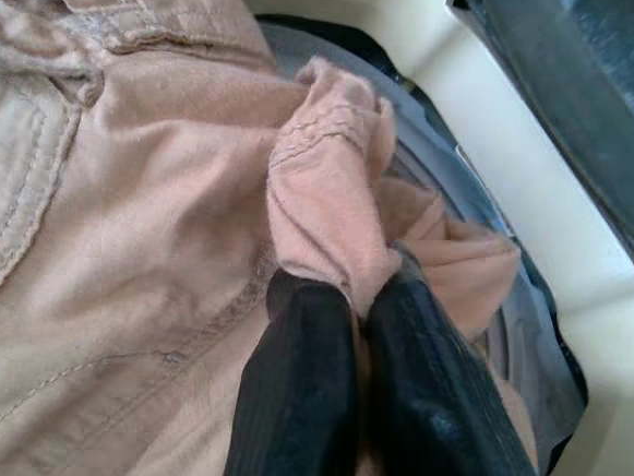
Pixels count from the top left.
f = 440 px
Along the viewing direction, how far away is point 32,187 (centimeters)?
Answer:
9.0 centimeters
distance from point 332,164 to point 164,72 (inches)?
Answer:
1.8 inches
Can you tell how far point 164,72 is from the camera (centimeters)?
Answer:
9.5 centimeters
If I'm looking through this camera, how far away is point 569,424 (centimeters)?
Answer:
34.2 centimeters
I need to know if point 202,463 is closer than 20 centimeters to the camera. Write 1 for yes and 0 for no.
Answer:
1
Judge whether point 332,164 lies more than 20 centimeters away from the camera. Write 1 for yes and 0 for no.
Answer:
0
